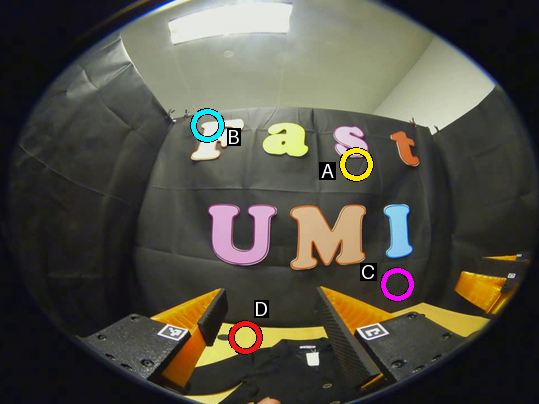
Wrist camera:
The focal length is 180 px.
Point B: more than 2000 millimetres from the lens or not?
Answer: No.
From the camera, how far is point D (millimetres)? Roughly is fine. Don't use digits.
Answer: Four hundred sixty-four millimetres.
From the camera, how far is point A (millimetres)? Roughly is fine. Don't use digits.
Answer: Seven hundred fifty millimetres.
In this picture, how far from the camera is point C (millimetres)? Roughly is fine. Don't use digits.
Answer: Five hundred sixty-four millimetres.
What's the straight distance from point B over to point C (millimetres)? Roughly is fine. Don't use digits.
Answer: One thousand four hundred twenty-three millimetres.
